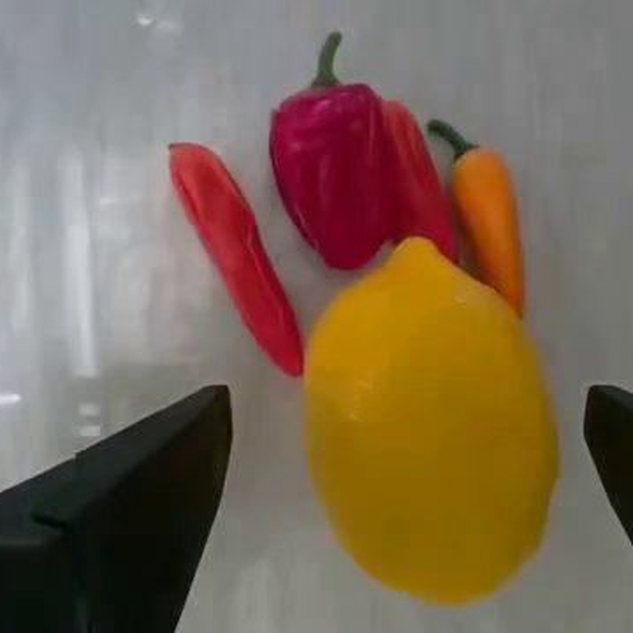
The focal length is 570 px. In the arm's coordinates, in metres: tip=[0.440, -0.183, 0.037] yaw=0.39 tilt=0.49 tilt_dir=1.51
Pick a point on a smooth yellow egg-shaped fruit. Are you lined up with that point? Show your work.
Smooth yellow egg-shaped fruit: at (429, 407)
Where the gripper would land: (410, 421)
Gap right in the picture ≈ -0.003 m
Gap up in the picture ≈ 0.004 m
Picture right, in the arm's axes = (cos(yaw), sin(yaw)) = (cos(0.39), sin(0.39)) = (0.925, 0.380)
Picture up, in the arm's axes = (-sin(yaw), cos(yaw)) = (-0.380, 0.925)
Move = gap right × picture right + gap up × picture up = -0.003 × (0.925, 0.380) + 0.004 × (-0.380, 0.925) = (-0.004, 0.003) m
New position = tip + move = (0.440, -0.183) + (-0.004, 0.003) = (0.436, -0.180) m
Distance to move = √((-0.004)² + 0.003²) = 0.005 m
Lined up (within 0.02 m)? 0.005 < 0.02, so yes
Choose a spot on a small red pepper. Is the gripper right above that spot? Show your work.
Small red pepper: at (218, 211)
Where the gripper would land: (410, 421)
Gap right in the picture ≈ -0.036 m
Gap up in the picture ≈ 0.043 m
Picture right, in the arm's axes = (cos(yaw), sin(yaw)) = (cos(0.39), sin(0.39)) = (0.925, 0.380)
Picture up, in the arm's axes = (-sin(yaw), cos(yaw)) = (-0.380, 0.925)
Move = gap right × picture right + gap up × picture up = -0.036 × (0.925, 0.380) + 0.043 × (-0.380, 0.925) = (-0.050, 0.026) m
New position = tip + move = (0.440, -0.183) + (-0.050, 0.026) = (0.390, -0.157) m
Distance to move = √((-0.050)² + 0.026²) = 0.056 m
Lined up (within 0.02 m)? 0.056 ≥ 0.02, so no
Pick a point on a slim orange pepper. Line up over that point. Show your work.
Slim orange pepper: at (480, 174)
Where the gripper would land: (410, 421)
Gap right in the picture ≈ 0.022 m
Gap up in the picture ≈ 0.055 m
Picture right, in the arm's axes = (cos(yaw), sin(yaw)) = (cos(0.39), sin(0.39)) = (0.925, 0.380)
Picture up, in the arm's axes = (-sin(yaw), cos(yaw)) = (-0.380, 0.925)
Move = gap right × picture right + gap up × picture up = 0.022 × (0.925, 0.380) + 0.055 × (-0.380, 0.925) = (-0.001, 0.059) m
New position = tip + move = (0.440, -0.183) + (-0.001, 0.059) = (0.439, -0.124) m
Distance to move = √((-0.001)² + 0.059²) = 0.059 m
Already lined up (within 0.02 m)? 0.059 ≥ 0.02, so no
